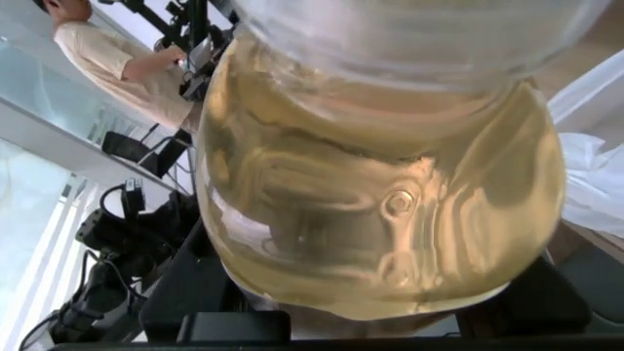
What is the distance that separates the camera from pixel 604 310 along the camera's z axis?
2.908ft

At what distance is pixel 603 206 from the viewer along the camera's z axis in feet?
1.233

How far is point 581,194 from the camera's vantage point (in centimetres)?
39.0

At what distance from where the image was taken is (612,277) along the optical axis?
2.963 feet

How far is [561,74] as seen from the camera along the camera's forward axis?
23.27 inches

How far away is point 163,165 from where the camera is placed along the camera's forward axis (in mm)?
3106
